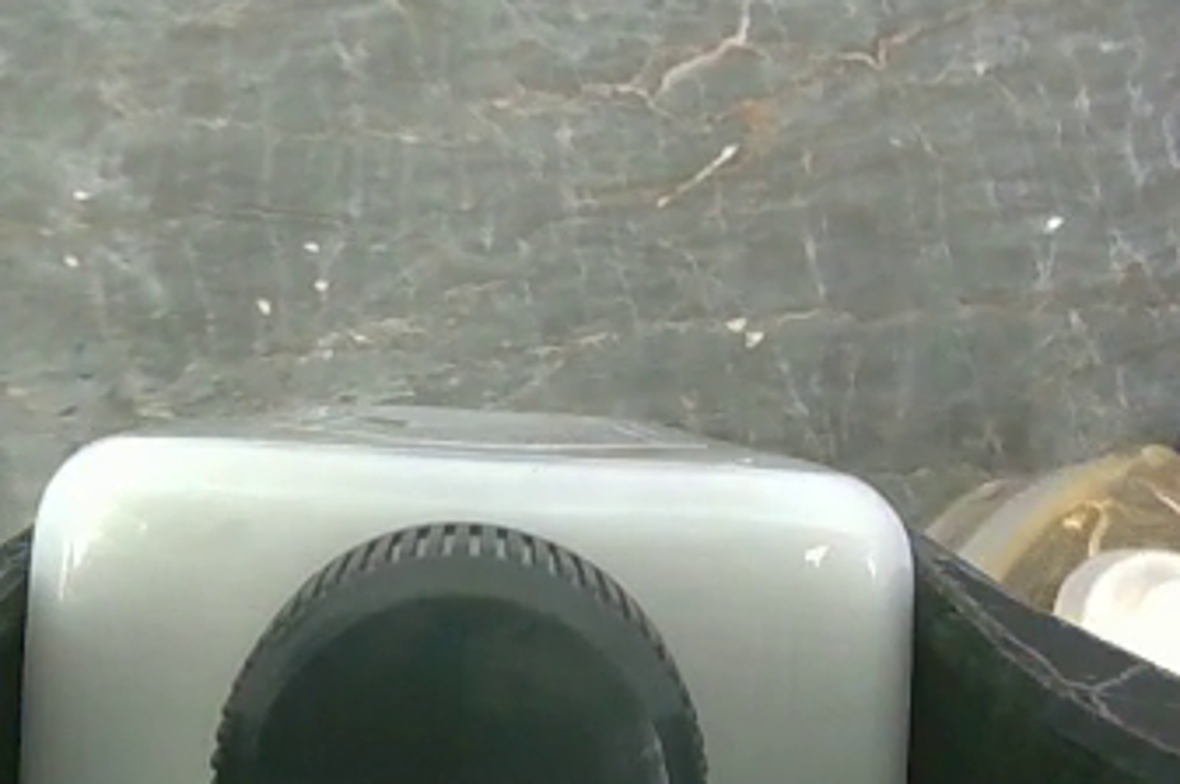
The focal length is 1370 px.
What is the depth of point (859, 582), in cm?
10.8
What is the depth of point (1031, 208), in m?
0.46
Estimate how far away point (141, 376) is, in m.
0.48
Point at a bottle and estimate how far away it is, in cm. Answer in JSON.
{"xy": [467, 547], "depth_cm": 9.5}
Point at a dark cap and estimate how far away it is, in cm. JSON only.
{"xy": [460, 775], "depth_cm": 9.1}
